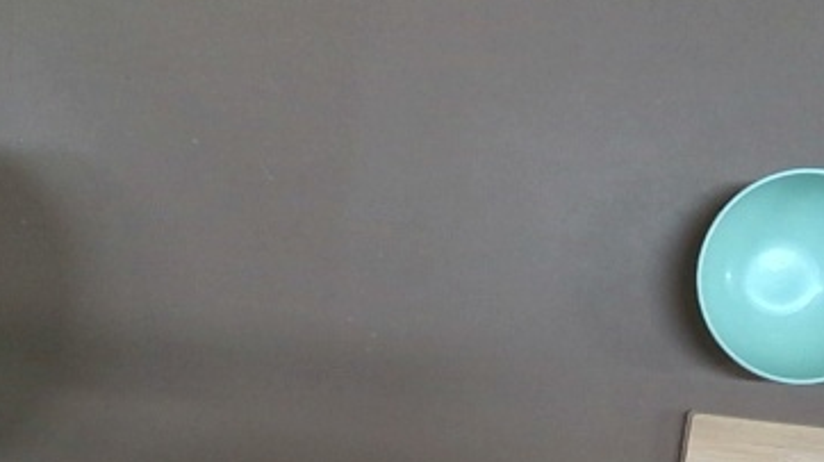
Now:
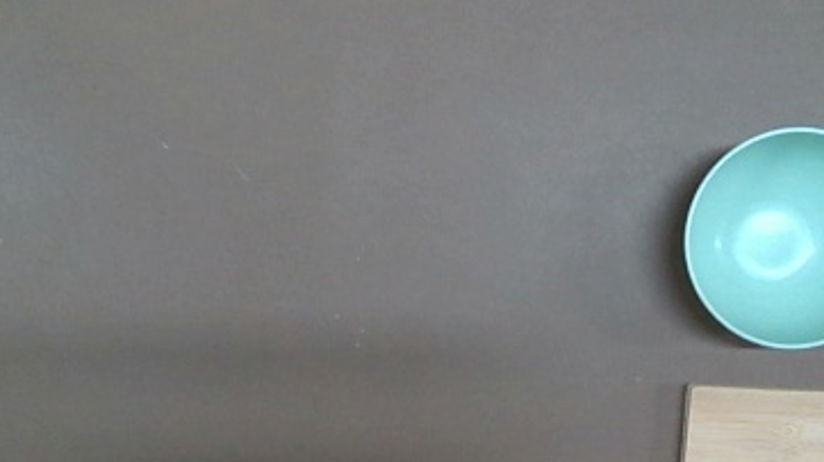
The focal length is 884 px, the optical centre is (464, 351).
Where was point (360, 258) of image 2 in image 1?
[378, 264]
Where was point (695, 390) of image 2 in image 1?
[696, 417]
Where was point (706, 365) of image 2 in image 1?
[709, 393]
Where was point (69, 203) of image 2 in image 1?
[95, 190]
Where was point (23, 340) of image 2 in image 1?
[38, 320]
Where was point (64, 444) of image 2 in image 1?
[71, 427]
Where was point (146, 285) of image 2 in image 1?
[165, 276]
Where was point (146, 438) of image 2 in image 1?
[152, 426]
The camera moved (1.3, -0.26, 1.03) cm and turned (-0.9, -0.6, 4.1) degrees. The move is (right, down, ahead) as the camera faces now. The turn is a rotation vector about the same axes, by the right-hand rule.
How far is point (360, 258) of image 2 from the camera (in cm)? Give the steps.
In image 1: (378, 264)
Lens distortion: small
Corrected for the turn = (378, 264) rotated by (0.9, 0.6, -4.1) degrees = (381, 256)
Shift in x = 381 − 360 = 21 px
Pixels from centre = 381 − 464 = -83 px
Depth = (focal length × move right − pixels from centre × move ahead) ÷ shift = (884 × 1.3 − (-83) × 1.03) ÷ 21 = (1149.2 − (-85.49)) ÷ 21 = 1234.69 ÷ 21 = 58.8 cm
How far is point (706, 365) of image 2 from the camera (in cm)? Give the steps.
In image 1: (709, 393)
Lens distortion: small
Corrected for the turn = (709, 393) rotated by (0.9, 0.6, -4.1) degrees = (721, 361)
Shift in x = 721 − 706 = 15 px
Pixels from centre = 721 − 464 = 257 px
Depth = (focal length × move right − pixels from centre × move ahead) ÷ shift = (884 × 1.3 − 257 × 1.03) ÷ 15 = (1149.2 − 264.71) ÷ 15 = 884.49 ÷ 15 = 59.0 cm
